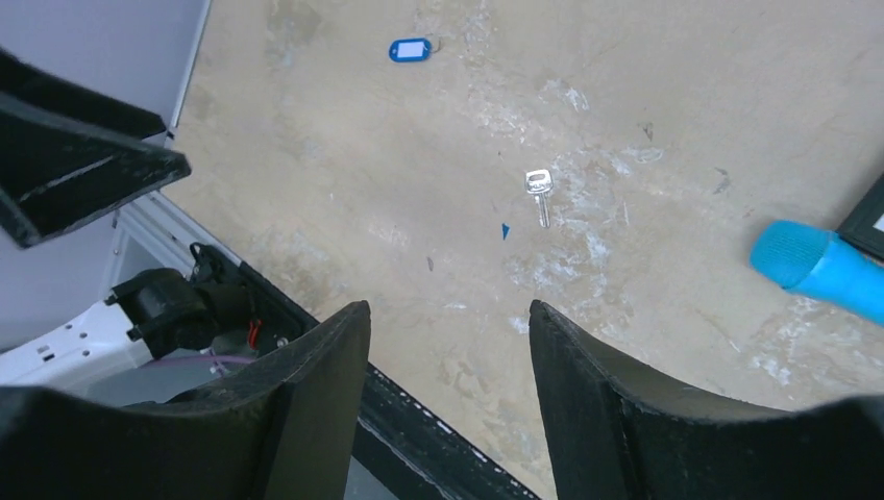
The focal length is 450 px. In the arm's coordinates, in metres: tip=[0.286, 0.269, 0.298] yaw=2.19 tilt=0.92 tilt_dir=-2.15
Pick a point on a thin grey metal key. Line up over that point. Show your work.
Thin grey metal key: at (538, 179)
Where the gripper would land: (585, 290)
Offset right in the picture ~ -0.040 m
Offset up in the picture ~ 0.101 m
Picture right, in the arm's axes = (cos(yaw), sin(yaw)) = (cos(2.19), sin(2.19)) = (-0.580, 0.814)
Picture up, in the arm's axes = (-sin(yaw), cos(yaw)) = (-0.814, -0.580)
Move = offset right * picture right + offset up * picture up = -0.040 * (-0.580, 0.814) + 0.101 * (-0.814, -0.580) = (-0.059, -0.091) m
Target = tip + move = (0.286, 0.269) + (-0.059, -0.091) = (0.227, 0.178) m
Distance to move = sqrt((-0.059)**2 + (-0.091)**2) = 0.108 m
Already lined up (within 0.02 m)? 0.108 >= 0.02, so no
